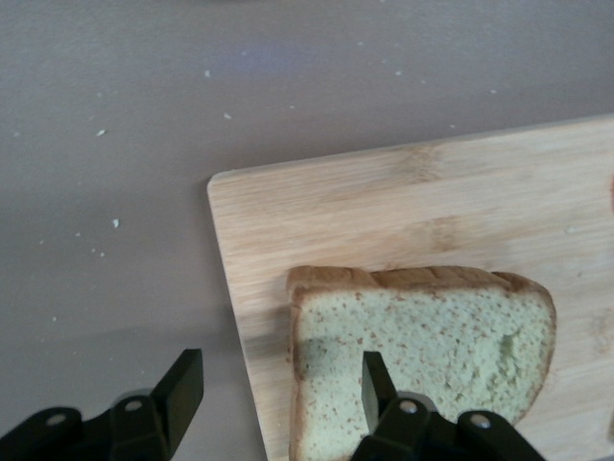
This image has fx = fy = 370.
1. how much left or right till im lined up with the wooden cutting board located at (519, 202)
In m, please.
That's 0.118 m to the right.
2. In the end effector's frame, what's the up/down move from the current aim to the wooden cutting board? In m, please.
Moving 0.072 m up aligns it.
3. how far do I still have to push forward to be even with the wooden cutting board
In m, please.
I'd say 0.030 m.
